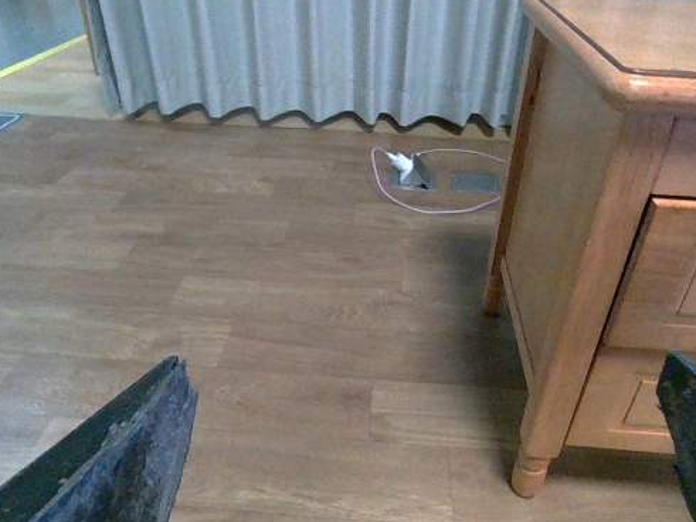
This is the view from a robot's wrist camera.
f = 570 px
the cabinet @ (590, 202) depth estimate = 18.3 inches.
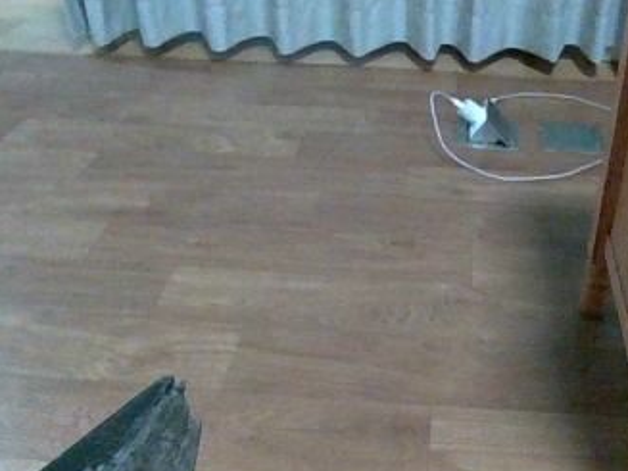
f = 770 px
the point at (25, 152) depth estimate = 58.1 inches.
